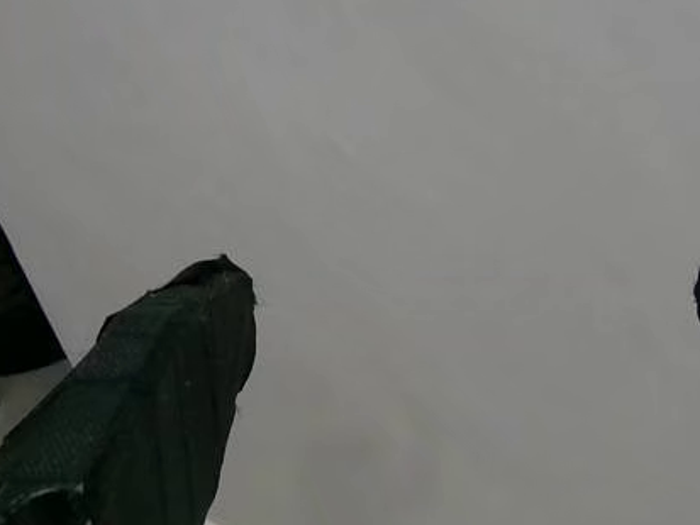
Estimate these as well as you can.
Prompt: What's the depth of pixel (416, 121) in this frame? No need to be exact.
Response: roughly 37 cm

Prompt: Quick one: pixel (433, 376) nearer the lens than pixel (636, 41)?
Response: nope

Prompt: Find the distance between pixel (560, 198) and the camera. No need to be exact.
Response: roughly 34 cm

Prompt: What is the Euclidean distance between pixel (560, 198) and pixel (636, 41)? No need to be exact.
Response: roughly 9 cm

